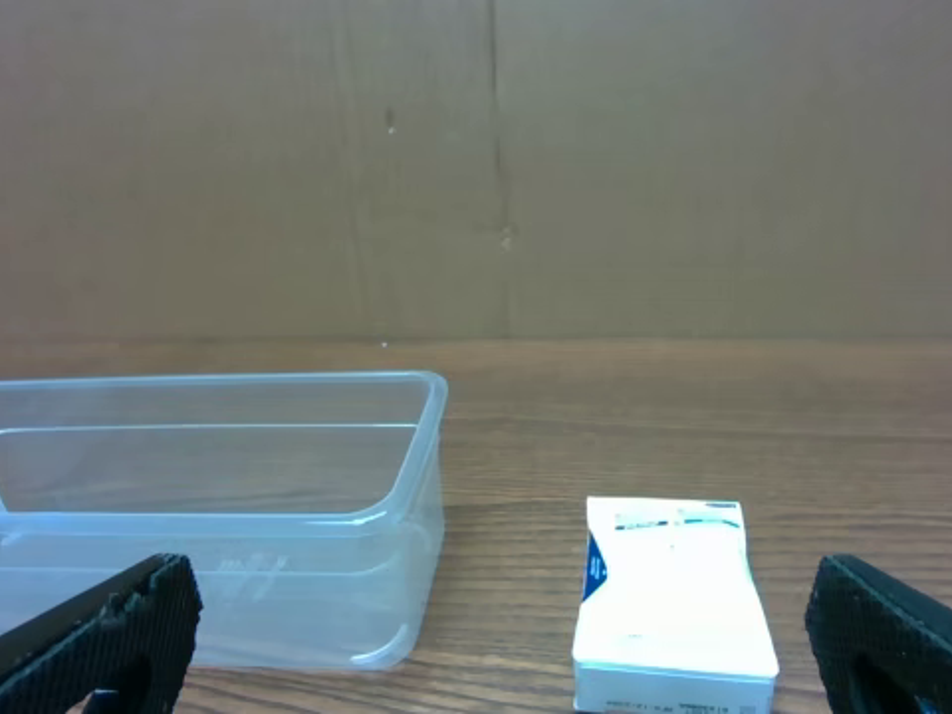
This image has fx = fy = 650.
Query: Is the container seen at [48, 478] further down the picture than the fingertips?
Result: nope
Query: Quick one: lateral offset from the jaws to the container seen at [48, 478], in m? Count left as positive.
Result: +0.300
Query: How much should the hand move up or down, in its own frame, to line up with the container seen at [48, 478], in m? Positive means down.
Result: +0.182
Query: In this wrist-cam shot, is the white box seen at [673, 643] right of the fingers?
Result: yep
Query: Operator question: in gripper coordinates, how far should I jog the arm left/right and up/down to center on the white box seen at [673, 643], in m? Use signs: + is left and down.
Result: [-0.072, +0.143]
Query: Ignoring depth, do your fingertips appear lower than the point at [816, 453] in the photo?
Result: yep
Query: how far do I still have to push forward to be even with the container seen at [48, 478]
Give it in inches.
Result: 11.0
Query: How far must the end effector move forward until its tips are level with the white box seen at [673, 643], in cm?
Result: 11.6
